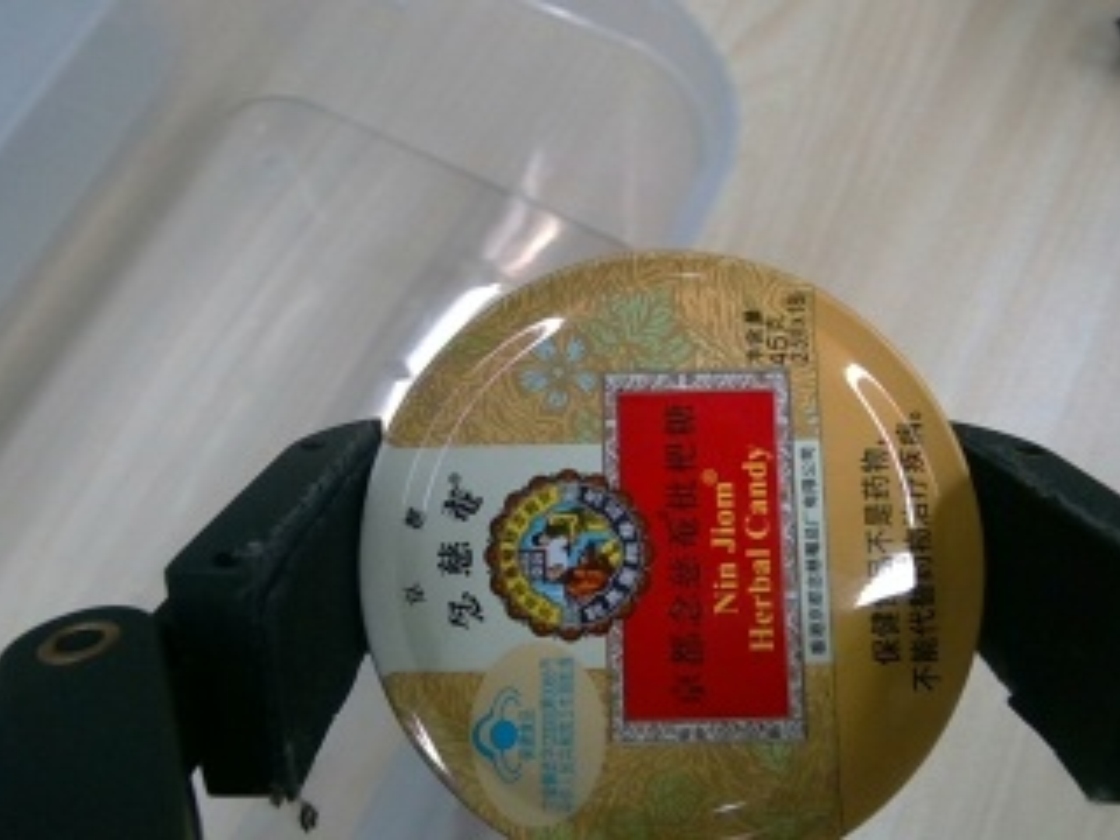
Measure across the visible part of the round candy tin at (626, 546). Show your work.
Actual size ≈ 6.6 cm
Edge pixels: (365, 546), (978, 546)
Size in pixels = 978 − 365 = 613 px
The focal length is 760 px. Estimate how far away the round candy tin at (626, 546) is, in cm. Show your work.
Depth = focal length × actual size ÷ size in pixels = 760 × 6.6 ÷ 613 = 8.2 cm
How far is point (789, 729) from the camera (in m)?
0.078
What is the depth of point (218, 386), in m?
0.246
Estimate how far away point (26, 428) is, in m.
0.244
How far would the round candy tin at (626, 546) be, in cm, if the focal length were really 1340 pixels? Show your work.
Depth = focal length × actual size ÷ size in pixels = 1340 × 6.6 ÷ 613 = 14.4 cm
